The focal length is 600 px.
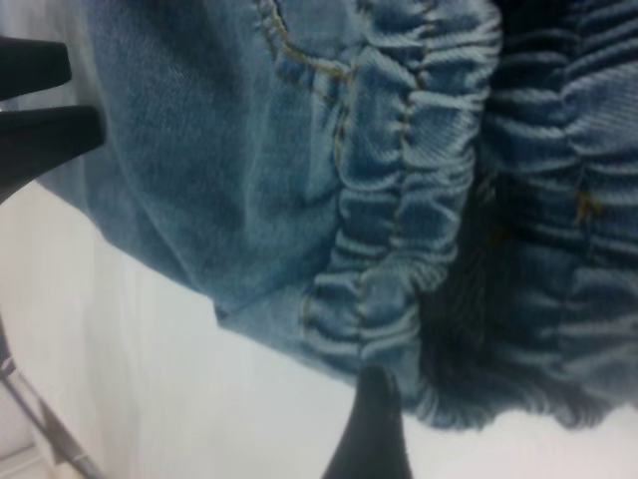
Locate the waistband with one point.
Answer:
(419, 200)

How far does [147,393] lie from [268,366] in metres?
0.199

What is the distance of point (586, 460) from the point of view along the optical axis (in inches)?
6.94

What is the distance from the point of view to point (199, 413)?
0.396 meters

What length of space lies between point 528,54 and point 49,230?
0.534 m

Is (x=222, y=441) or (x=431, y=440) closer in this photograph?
(x=431, y=440)

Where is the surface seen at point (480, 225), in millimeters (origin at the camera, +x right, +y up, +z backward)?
(44, 5, -159)

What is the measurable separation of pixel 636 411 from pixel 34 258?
627 millimetres

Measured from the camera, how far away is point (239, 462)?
365 millimetres

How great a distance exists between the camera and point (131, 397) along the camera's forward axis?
1.657 feet

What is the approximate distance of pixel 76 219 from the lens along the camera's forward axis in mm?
508

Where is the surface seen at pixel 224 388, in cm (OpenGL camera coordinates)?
(-5.2, -8.4, -35.7)

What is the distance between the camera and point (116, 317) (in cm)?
48.6

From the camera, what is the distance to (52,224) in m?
0.568

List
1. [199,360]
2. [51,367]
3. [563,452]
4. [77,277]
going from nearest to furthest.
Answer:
1. [563,452]
2. [199,360]
3. [77,277]
4. [51,367]

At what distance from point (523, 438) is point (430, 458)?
1.86 inches

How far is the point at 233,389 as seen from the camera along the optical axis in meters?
0.347
